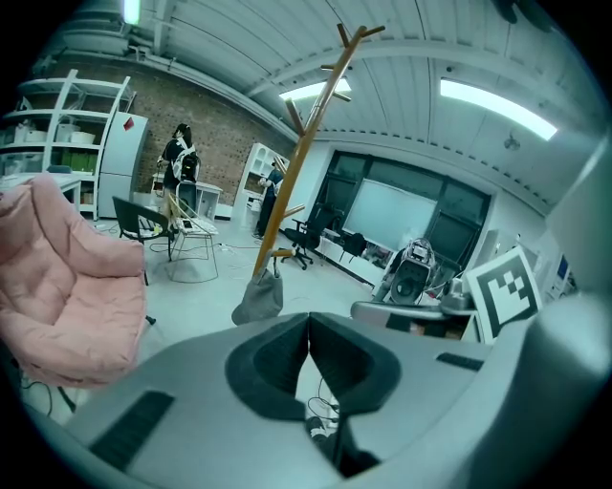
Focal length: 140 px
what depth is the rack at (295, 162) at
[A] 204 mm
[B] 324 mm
[B]
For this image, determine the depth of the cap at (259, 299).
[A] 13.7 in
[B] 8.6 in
[A]
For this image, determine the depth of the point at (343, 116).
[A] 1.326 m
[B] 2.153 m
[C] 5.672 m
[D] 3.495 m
[B]
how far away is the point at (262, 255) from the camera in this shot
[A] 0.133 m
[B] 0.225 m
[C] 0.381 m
[C]
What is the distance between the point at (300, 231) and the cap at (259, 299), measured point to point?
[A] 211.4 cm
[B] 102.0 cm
[A]
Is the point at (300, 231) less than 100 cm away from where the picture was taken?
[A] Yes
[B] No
[B]
